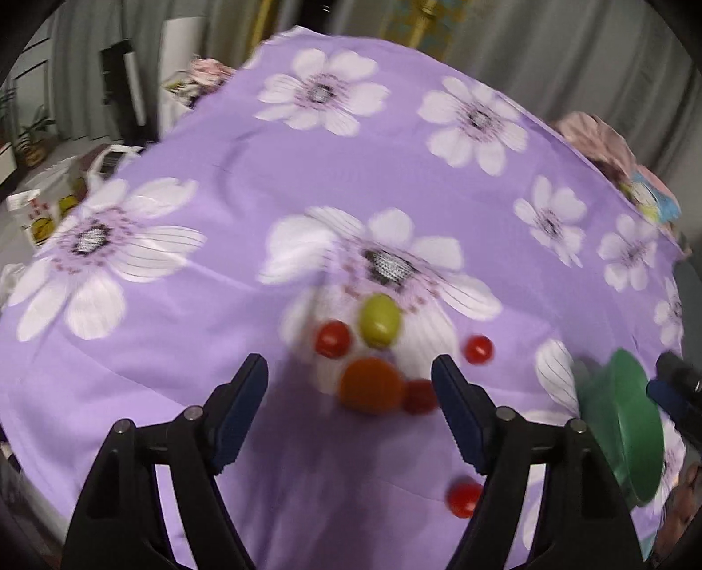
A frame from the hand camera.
How far from the camera would you say the surface at 242,199 is, in mm?
Answer: 267 millimeters.
Depth order question: does the surface at 444,128 come after the surface at 448,487 going away from the camera? (yes/no)
Answer: Yes.
Is the surface at 472,501 or is the surface at 351,355 the farther one from the camera?
Answer: The surface at 351,355.
What's the distance from my viewpoint to the surface at 512,156, in mm?
Answer: 458 millimeters.
